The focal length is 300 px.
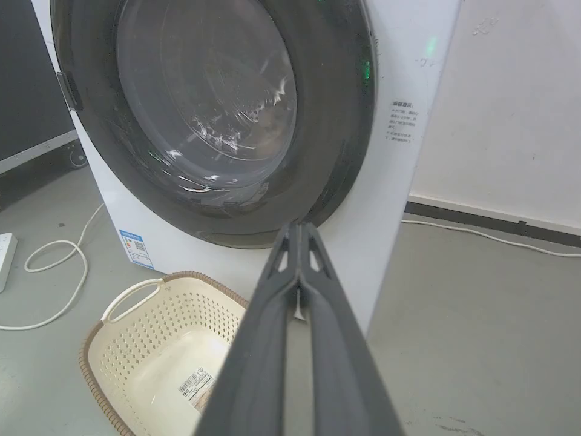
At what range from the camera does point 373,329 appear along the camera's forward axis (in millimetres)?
658

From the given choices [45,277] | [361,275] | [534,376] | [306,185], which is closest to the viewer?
[306,185]

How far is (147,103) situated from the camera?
49.5 centimetres

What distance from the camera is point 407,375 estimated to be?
1.892 ft

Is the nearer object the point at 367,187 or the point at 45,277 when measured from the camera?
the point at 367,187

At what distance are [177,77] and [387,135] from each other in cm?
33.3

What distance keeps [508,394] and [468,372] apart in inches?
2.95

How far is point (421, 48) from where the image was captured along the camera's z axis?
0.975 feet

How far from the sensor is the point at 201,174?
1.726ft

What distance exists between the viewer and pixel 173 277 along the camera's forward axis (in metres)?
0.57

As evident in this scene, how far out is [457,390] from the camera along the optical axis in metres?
0.55

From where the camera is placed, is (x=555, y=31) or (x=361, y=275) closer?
(x=361, y=275)

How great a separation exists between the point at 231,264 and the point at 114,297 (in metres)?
0.34

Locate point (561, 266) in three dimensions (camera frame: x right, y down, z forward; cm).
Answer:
(76.1, 13.5, 80.2)

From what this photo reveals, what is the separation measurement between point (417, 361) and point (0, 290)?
101.4cm

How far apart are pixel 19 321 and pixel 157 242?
0.37 metres

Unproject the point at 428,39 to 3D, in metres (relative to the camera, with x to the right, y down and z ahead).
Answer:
(0.138, -0.180, 0.291)

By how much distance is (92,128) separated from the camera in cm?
49.4

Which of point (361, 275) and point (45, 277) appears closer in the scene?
point (361, 275)

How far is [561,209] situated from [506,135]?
0.29 m

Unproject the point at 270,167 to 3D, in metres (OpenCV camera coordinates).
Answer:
(-0.031, -0.080, 0.464)

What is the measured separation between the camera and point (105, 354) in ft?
1.61

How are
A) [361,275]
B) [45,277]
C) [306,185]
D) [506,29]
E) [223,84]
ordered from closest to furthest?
1. [306,185]
2. [223,84]
3. [361,275]
4. [506,29]
5. [45,277]
